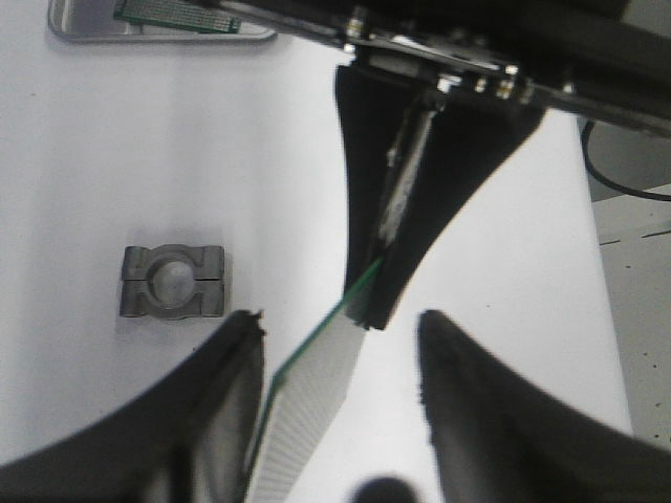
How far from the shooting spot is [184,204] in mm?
300

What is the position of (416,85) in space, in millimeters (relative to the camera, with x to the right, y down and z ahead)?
(19, -34, 121)

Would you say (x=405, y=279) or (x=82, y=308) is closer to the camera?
(x=405, y=279)

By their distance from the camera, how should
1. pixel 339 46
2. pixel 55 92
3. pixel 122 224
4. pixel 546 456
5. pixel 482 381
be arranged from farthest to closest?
pixel 55 92 → pixel 122 224 → pixel 339 46 → pixel 482 381 → pixel 546 456

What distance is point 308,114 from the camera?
318 millimetres

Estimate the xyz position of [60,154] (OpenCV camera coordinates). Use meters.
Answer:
(-0.163, -0.044, 0.306)

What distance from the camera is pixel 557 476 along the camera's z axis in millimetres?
60

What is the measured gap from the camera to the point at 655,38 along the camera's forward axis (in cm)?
10.6

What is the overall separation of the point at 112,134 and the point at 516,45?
0.265 m

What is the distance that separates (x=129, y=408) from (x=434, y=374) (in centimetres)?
5.4

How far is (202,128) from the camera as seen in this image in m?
0.313

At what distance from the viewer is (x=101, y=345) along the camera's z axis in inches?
10.89

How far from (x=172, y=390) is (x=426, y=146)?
0.259 ft

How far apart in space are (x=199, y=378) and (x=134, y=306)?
0.202 m

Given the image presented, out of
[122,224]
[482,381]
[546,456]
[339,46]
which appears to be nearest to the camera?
[546,456]

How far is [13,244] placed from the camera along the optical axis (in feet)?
0.953

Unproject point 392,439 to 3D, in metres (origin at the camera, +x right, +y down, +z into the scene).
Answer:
(0.029, 0.110, 0.268)

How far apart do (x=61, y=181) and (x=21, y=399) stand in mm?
121

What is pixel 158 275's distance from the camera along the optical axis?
28.4 centimetres

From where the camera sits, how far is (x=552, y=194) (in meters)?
0.307

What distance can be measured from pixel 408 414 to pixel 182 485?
0.709 ft

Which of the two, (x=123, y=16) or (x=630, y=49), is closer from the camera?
(x=630, y=49)

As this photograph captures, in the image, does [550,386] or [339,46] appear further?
[550,386]
